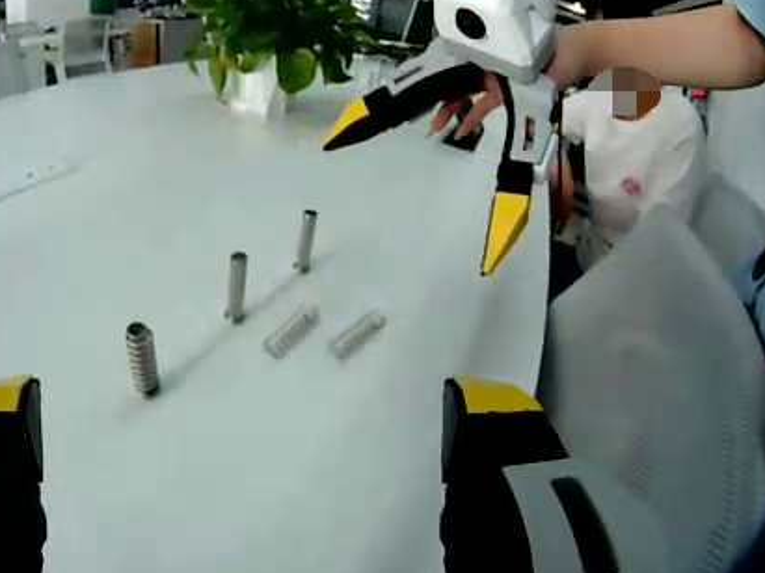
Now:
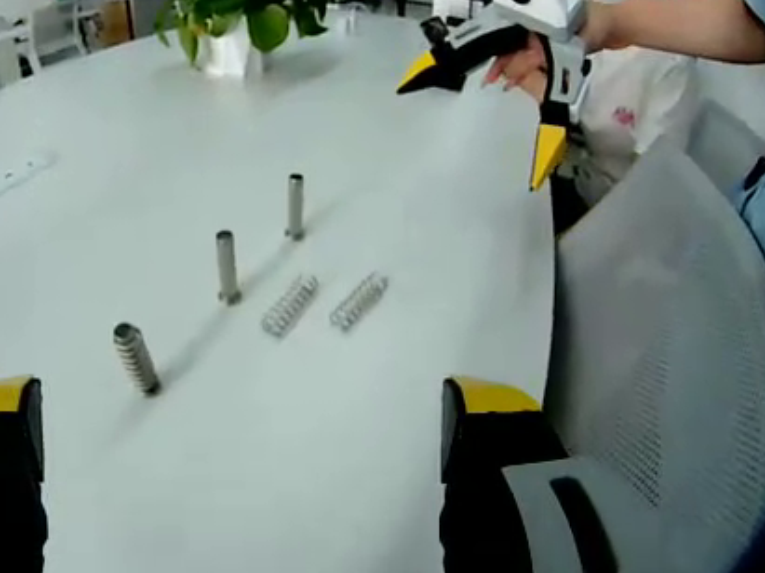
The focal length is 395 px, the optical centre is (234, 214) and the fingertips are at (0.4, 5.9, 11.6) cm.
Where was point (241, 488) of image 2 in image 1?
[231, 494]
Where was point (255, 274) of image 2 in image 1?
[261, 298]
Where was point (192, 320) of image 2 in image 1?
[197, 333]
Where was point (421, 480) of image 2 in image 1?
[413, 501]
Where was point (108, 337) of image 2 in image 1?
[119, 335]
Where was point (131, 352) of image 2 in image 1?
[140, 350]
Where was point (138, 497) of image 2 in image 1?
[130, 493]
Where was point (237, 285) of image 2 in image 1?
[243, 306]
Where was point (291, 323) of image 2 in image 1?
[291, 347]
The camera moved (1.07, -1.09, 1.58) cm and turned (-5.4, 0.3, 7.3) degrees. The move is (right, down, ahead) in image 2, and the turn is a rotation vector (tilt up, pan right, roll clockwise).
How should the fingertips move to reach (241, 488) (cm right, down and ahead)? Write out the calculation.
In image 1: (231, 494)
Lens distortion: large, but it mostly cancels out here
Without the rotation = (231, 494) rotated by (5.4, -0.3, -7.3) degrees = (260, 440)
Shift in y = 440 - 488 = -48 px
Pixels from centre = 440 - 214 = 226 px
Depth = (focal length * move down - pixels from centre * move ahead) / shift = (395 * (-1.09) - 226 * 1.58) / (-48) = (-430.55 - 357.08) / (-48) = -787.63 / (-48) = 16.4 cm
Right of the camera ≈ 0.3 cm
Down from the camera ≈ 13.8 cm
Offset = (right, down, depth) - fingertips = (0.3, 13.8, 16.4) - (0.4, 5.9, 11.6) = (-0.1, 7.9, 4.8) cm
Between the fingers? no
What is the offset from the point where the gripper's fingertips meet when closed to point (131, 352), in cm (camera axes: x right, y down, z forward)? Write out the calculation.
In image 1: (140, 350)
Lens distortion: small
Without the rotation = (140, 350) rotated by (5.4, -0.3, -7.3) degrees = (156, 320)
Shift in y = 320 - 352 = -32 px
Pixels from centre = 320 - 214 = 106 px
Depth = (focal length * move down - pixels from centre * move ahead) / shift = (395 * (-1.09) - 106 * 1.58) / (-32) = (-430.55 - 167.48) / (-32) = -598.03 / (-32) = 18.7 cm
Right of the camera ≈ -5.3 cm
Down from the camera ≈ 7.0 cm
Offset = (right, down, depth) - fingertips = (-5.3, 7.0, 18.7) - (0.4, 5.9, 11.6) = (-5.7, 1.1, 7.1) cm
Between the fingers? no
